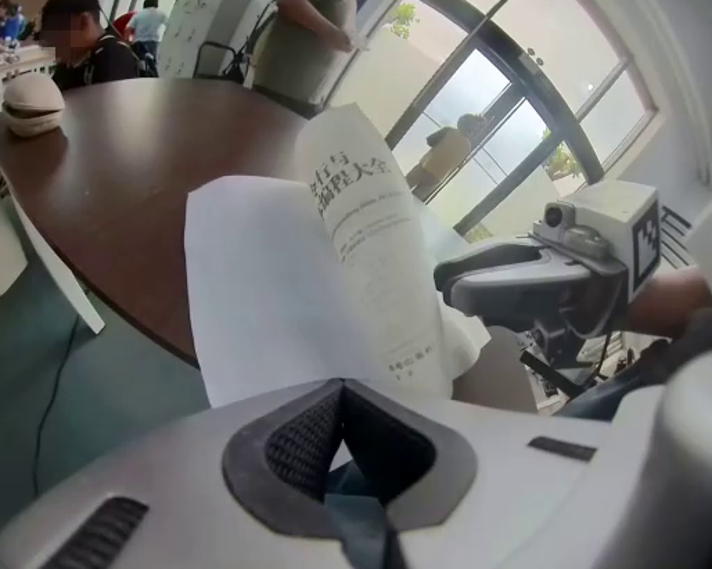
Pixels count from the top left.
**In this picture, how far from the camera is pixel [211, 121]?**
Approx. 262 millimetres.

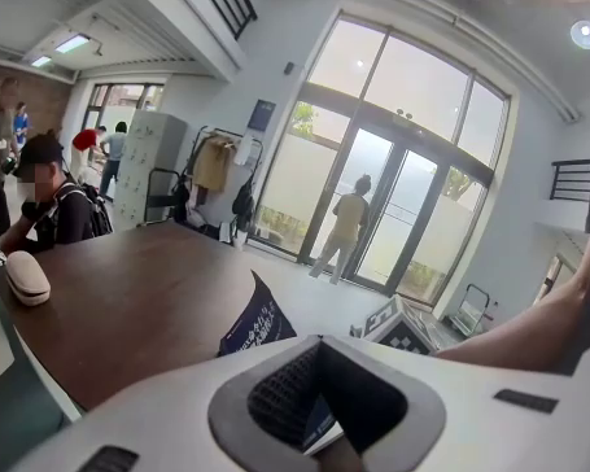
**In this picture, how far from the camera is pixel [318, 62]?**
Approx. 2616 millimetres.

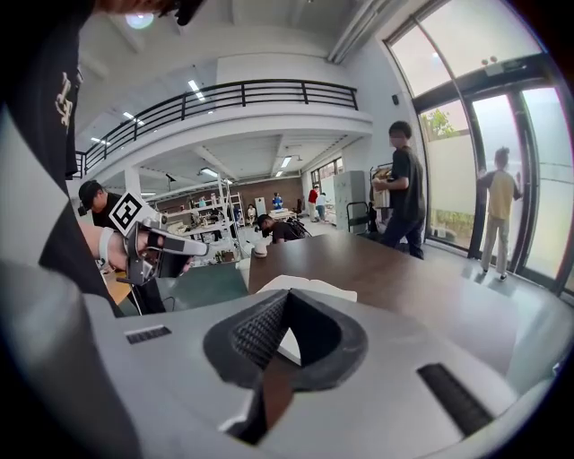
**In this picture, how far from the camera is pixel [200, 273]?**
Approx. 2259 millimetres.

